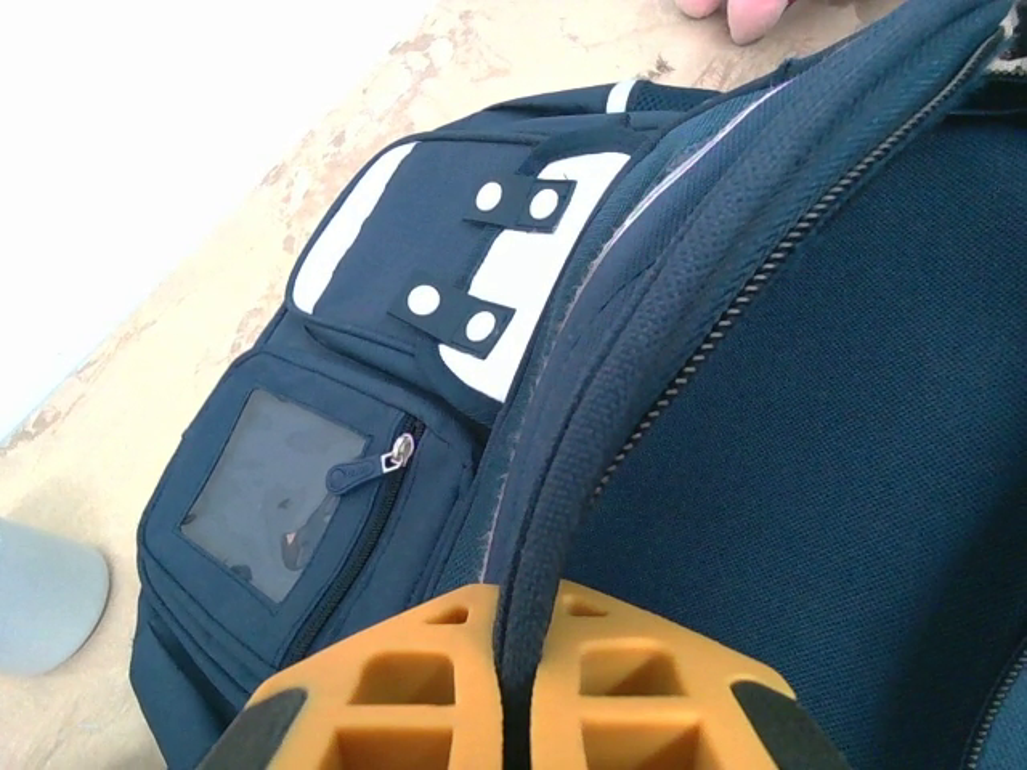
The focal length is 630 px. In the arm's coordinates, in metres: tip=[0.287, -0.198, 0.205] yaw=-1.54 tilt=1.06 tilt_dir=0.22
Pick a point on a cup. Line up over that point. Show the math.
Cup: at (40, 594)
Where the gripper would land: (679, 727)
Gap right in the picture ~ -0.322 m
Gap up in the picture ~ 0.066 m
Picture right, in the arm's axes = (cos(yaw), sin(yaw)) = (cos(-1.54), sin(-1.54)) = (0.031, -1.000)
Picture up, in the arm's axes = (-sin(yaw), cos(yaw)) = (1.000, 0.031)
Move = gap right * picture right + gap up * picture up = -0.322 * (0.031, -1.000) + 0.066 * (1.000, 0.031) = (0.056, 0.324) m
New position = tip + move = (0.287, -0.198) + (0.056, 0.324) = (0.343, 0.126) m
Length of the move = sqrt(0.056**2 + 0.324**2) = 0.329 m
Already lined up (within 0.02 m)? 0.329 >= 0.02, so no
